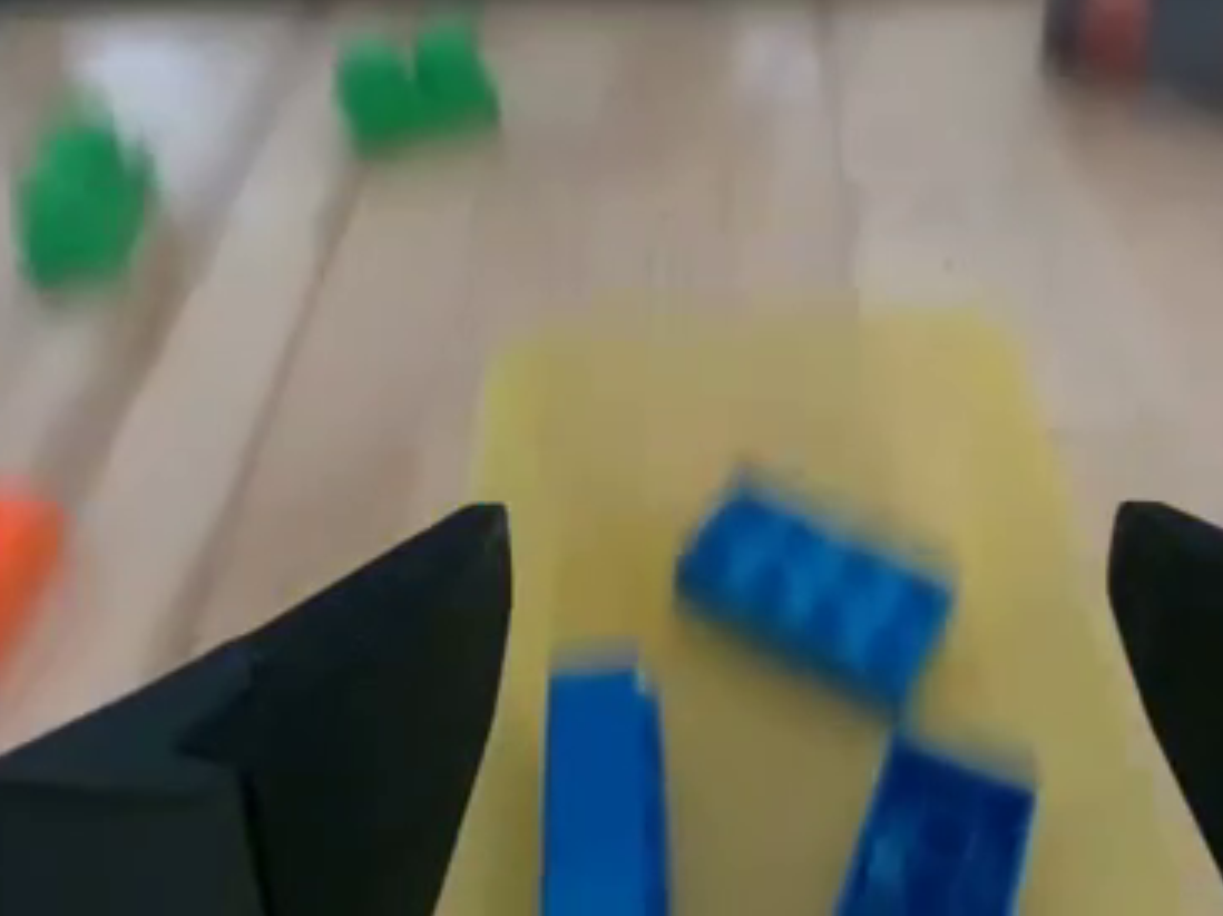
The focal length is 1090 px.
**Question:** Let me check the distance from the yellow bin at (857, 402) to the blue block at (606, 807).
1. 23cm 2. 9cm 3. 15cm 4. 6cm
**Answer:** 3

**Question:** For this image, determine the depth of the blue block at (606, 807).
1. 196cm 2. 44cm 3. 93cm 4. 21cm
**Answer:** 4

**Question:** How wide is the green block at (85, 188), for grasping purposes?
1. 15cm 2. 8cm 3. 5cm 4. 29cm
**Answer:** 3

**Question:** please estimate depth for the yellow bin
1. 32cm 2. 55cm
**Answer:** 1

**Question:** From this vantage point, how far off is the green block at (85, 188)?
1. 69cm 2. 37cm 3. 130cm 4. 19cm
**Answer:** 2

